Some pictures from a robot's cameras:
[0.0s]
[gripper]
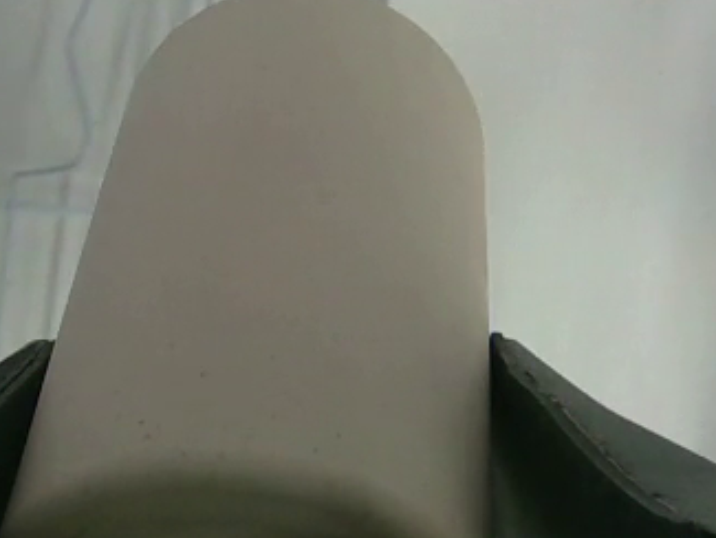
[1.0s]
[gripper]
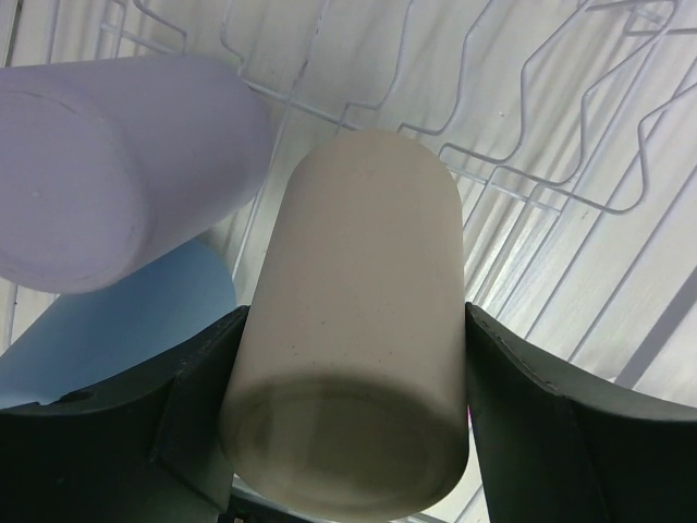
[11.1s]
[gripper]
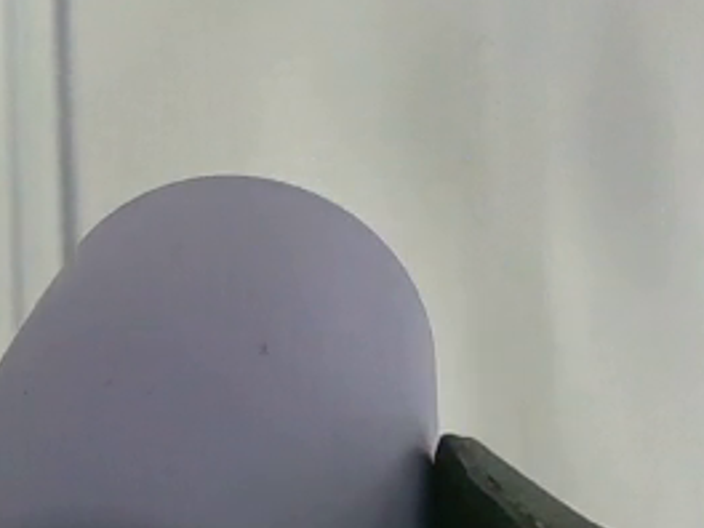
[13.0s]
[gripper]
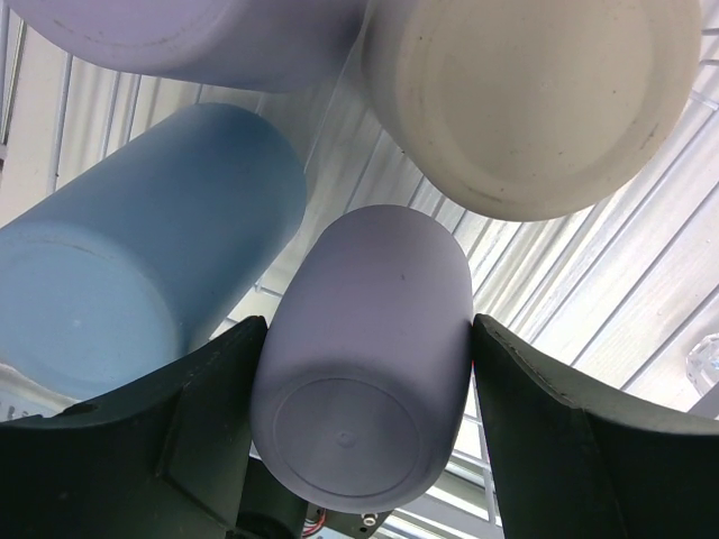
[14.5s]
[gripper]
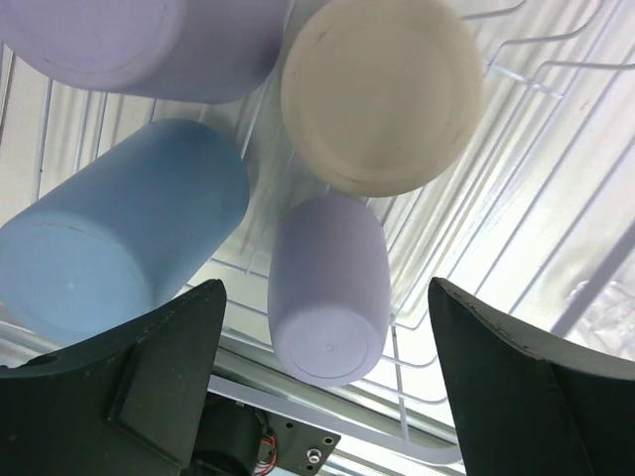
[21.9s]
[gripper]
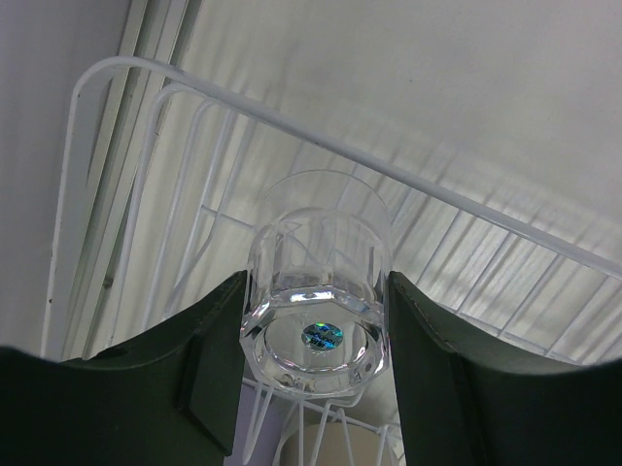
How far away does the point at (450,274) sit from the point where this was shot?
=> 23.8 cm
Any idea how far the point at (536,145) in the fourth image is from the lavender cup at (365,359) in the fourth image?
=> 6.0 cm
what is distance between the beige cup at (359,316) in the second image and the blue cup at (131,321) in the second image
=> 12.6 cm
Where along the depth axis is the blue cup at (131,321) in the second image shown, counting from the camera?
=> 18.0 cm
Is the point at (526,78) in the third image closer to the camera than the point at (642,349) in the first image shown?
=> No
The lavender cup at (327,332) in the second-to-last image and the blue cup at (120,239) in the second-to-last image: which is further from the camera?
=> The lavender cup
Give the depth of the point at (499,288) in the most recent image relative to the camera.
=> 23.8 cm
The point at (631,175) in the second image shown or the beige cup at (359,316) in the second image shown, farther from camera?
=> The point at (631,175) in the second image shown
